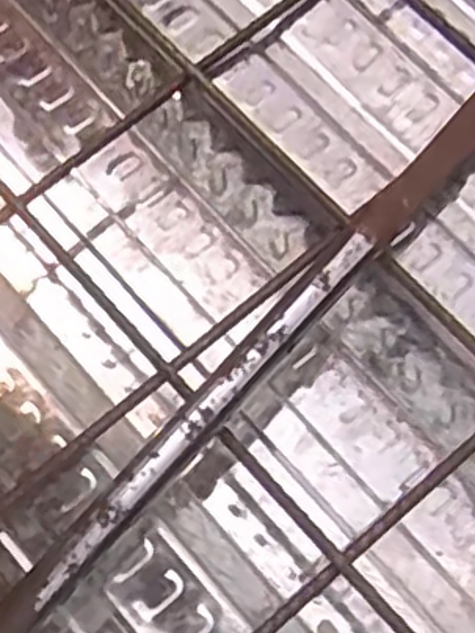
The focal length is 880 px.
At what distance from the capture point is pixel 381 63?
2.062ft

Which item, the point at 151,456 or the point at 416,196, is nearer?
the point at 151,456

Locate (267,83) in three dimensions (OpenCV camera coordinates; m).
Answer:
(0.019, -0.156, 0.626)

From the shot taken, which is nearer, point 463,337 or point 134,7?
point 463,337

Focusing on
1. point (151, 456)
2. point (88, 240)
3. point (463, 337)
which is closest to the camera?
point (151, 456)

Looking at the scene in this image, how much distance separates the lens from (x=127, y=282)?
2.001 ft

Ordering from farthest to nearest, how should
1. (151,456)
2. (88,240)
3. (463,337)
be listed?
(88,240) → (463,337) → (151,456)

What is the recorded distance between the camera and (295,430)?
0.575m

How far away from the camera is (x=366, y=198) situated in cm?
59.5

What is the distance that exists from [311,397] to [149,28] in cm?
27.2

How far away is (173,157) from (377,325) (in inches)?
7.50

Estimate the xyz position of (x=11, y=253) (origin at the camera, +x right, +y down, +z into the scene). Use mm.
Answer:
(-177, -49, 689)

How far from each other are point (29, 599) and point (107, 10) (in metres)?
0.416

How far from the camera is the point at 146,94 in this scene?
2.108 feet

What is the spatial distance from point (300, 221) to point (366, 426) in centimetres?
14.1

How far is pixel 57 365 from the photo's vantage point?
1.862ft

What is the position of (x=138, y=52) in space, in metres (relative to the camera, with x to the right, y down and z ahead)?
(-0.070, -0.182, 0.638)

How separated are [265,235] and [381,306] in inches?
3.77

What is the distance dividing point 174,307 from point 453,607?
0.266 metres

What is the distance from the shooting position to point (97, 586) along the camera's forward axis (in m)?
0.484

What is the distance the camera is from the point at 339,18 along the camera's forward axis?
2.103 feet

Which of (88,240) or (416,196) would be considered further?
(88,240)

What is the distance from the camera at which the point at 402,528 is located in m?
0.549
